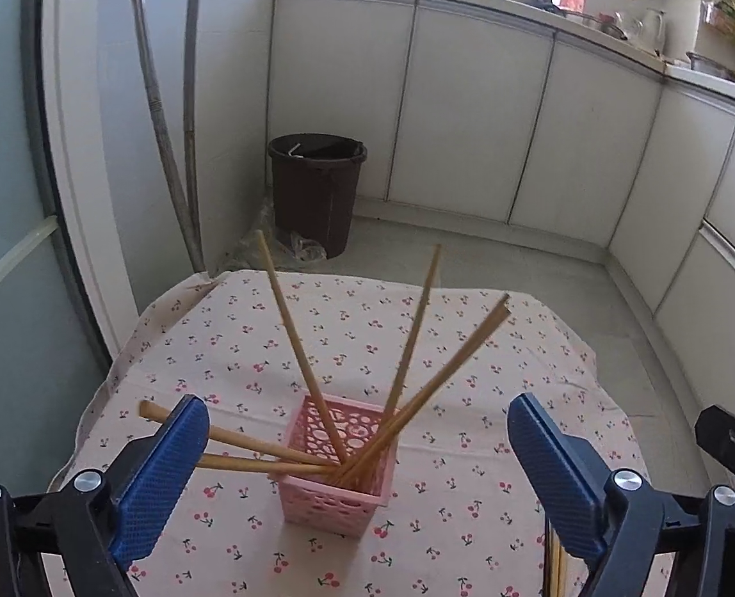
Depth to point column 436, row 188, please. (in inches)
Roughly 46.5 in from the viewpoint.
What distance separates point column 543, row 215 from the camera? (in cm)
Close to 118.6 cm.
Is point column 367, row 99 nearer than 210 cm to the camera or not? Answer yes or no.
Yes
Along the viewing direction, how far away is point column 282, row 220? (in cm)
100.5 cm.
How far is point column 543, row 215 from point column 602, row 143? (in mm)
317 mm
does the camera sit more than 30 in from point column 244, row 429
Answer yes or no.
No
